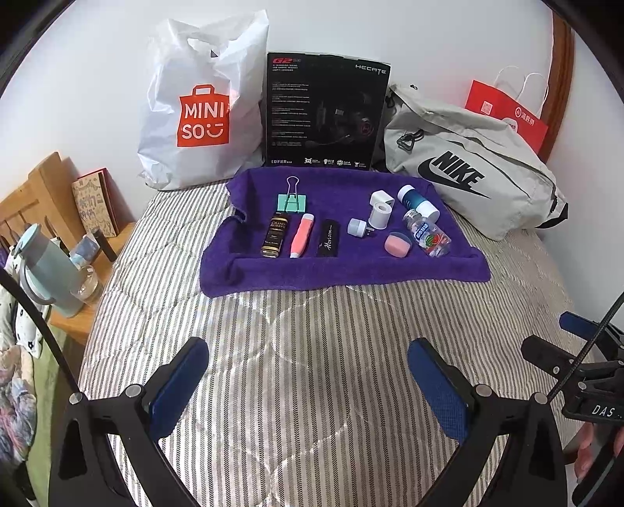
the spot at pixel 225,142 camera distance: 32.7 centimetres
the spot at pixel 314,240 depth (from camera): 31.4 centimetres
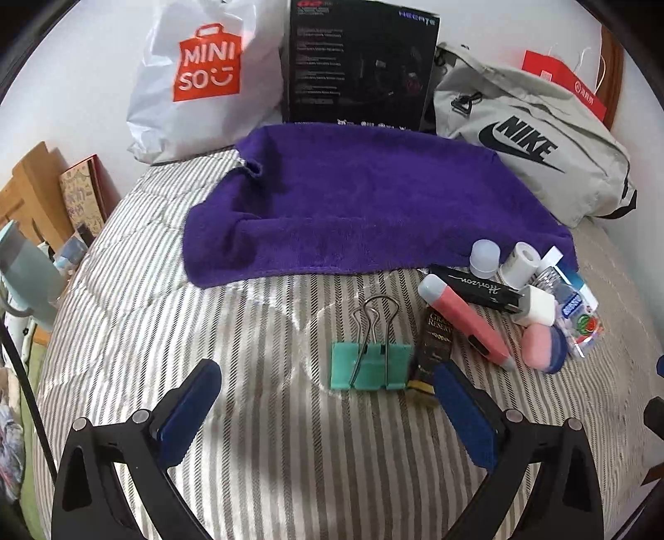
the spot at pixel 340,284 camera distance: 17.4 centimetres
the spot at pixel 162,354 depth (from camera): 13.4 centimetres
